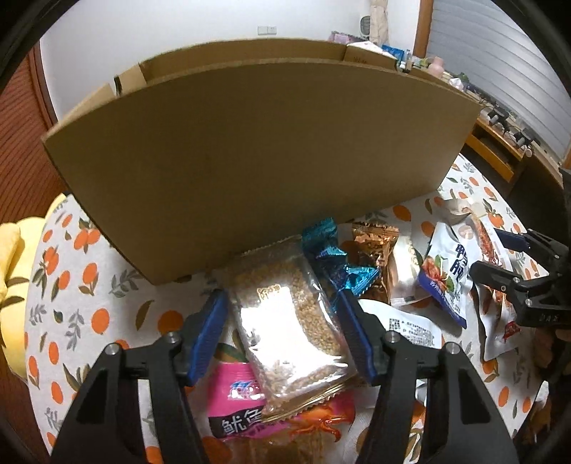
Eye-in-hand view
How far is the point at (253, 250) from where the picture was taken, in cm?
14.3 cm

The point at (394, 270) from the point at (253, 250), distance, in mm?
96 mm

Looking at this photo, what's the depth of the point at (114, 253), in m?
0.146 m

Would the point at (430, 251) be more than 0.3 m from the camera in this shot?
nope

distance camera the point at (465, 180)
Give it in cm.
23.6 cm

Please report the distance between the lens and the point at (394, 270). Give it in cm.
13.6 cm

